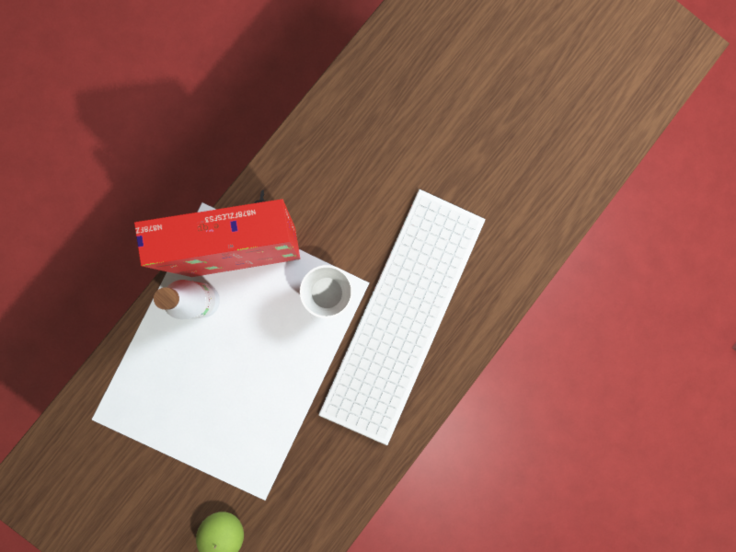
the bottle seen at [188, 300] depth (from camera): 84 centimeters
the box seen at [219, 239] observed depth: 75 centimeters
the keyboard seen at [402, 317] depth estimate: 102 centimeters
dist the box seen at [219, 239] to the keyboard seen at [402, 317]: 39 centimeters
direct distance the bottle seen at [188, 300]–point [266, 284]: 20 centimeters
